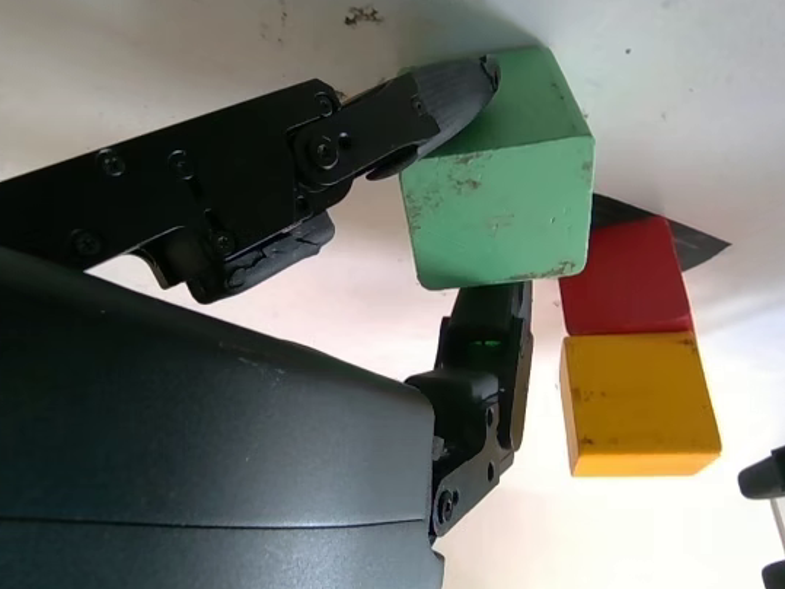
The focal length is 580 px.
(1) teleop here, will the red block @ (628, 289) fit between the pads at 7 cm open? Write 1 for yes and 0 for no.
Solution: 1
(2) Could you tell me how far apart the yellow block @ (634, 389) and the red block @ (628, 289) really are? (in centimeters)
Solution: 3.9 cm
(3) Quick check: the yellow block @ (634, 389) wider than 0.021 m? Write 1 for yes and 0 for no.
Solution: 1
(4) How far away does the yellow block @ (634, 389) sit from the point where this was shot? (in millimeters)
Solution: 209 mm
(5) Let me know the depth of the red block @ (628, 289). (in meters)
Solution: 0.224 m
